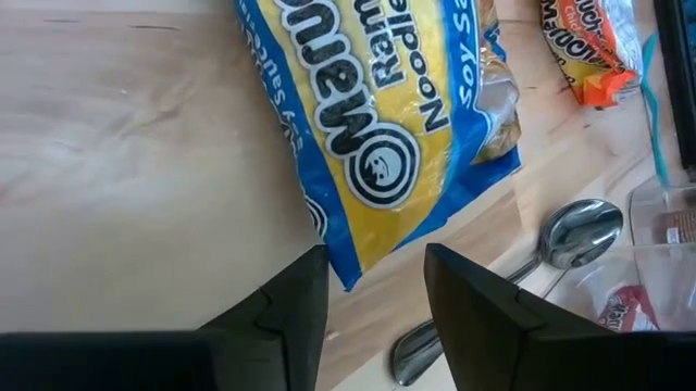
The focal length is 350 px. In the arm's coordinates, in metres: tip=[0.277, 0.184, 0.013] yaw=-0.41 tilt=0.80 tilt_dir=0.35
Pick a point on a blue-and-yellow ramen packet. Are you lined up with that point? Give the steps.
Blue-and-yellow ramen packet: at (381, 121)
Where the gripper would land, going straight down: (382, 260)
Gap right in the image: about -0.012 m
Gap up in the image: about 0.038 m
Image right, in the arm's axes = (cos(yaw), sin(yaw)) = (cos(-0.41), sin(-0.41)) = (0.917, -0.399)
Image up, in the arm's axes = (-sin(yaw), cos(yaw)) = (0.399, 0.917)
Move = gap right * image right + gap up * image up = -0.012 * (0.917, -0.399) + 0.038 * (0.399, 0.917) = (0.004, 0.040) m
Goal = tip + move = (0.277, 0.184) + (0.004, 0.040) = (0.281, 0.224) m
Length of the move = sqrt(0.004^2 + 0.040^2) = 0.040 m
Lined up (within 0.02 m)? 0.040 >= 0.02, so no
